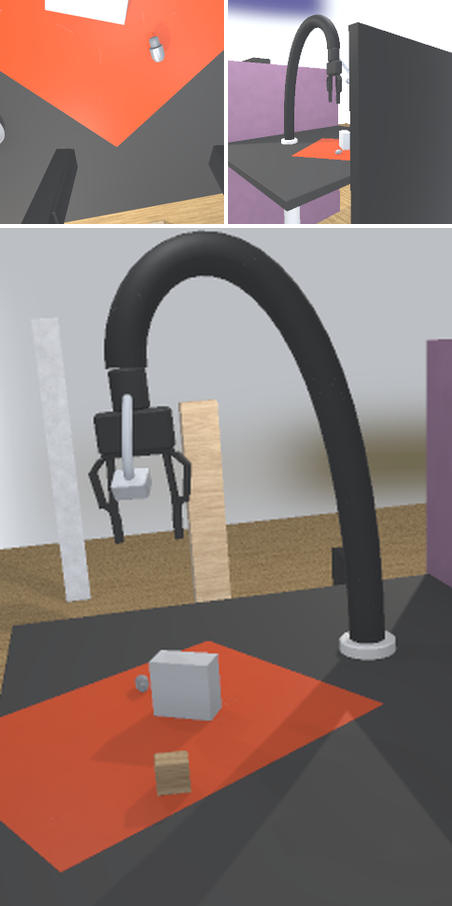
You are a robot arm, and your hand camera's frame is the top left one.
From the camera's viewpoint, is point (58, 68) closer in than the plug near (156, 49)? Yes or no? no
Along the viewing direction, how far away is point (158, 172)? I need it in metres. Estimated at 0.446 metres.
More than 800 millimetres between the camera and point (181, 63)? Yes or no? no
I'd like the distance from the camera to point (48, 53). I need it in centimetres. Maybe 32.6 centimetres.
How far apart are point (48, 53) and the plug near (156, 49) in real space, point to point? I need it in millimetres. I get 170 millimetres.
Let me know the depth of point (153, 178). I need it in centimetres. Roughly 45.7 centimetres from the viewpoint.
